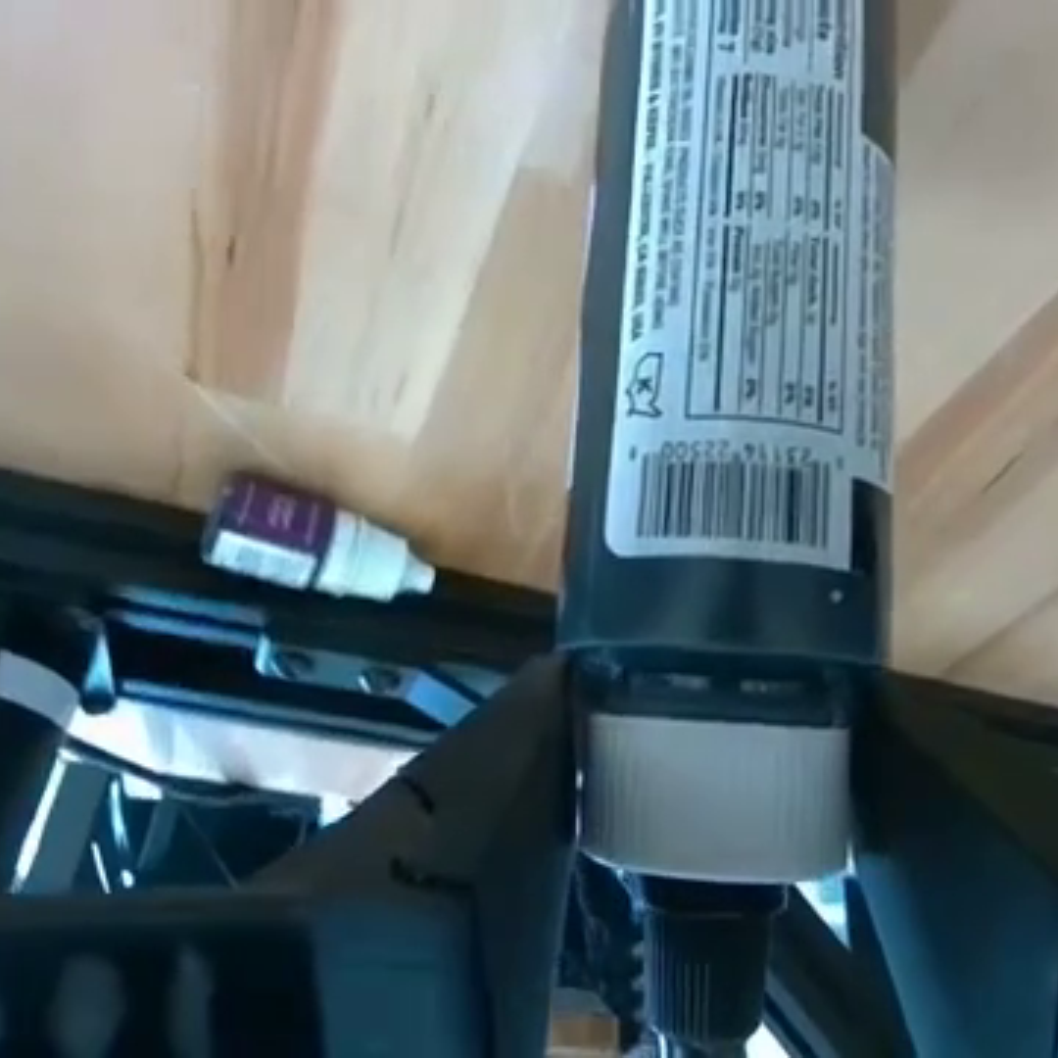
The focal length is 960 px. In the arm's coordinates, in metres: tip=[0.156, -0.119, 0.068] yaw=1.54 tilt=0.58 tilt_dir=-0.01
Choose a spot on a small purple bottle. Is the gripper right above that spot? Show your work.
Small purple bottle: pixel (304, 536)
Where the gripper would land: (719, 707)
Error right in the image ≈ -0.076 m
Error up in the image ≈ -0.053 m, after correcting for the viewing angle (in raw pixels, the point is above the landing spot)
Image right, in the arm's axes = (cos(yaw), sin(yaw)) = (cos(1.54), sin(1.54)) = (0.031, 1.000)
Image up, in the arm's axes = (-sin(yaw), cos(yaw)) = (-1.000, 0.031)
Move = error right × image right + error up × image up = -0.076 × (0.031, 1.000) + (-0.053) × (-1.000, 0.031) = (0.051, -0.078) m
Goal = tip + move = (0.156, -0.119) + (0.051, -0.078) = (0.207, -0.197) m
Length of the move = √(0.051² + (-0.078)²) = 0.093 m
Lined up (within 0.02 m)? 0.093 ≥ 0.02, so no
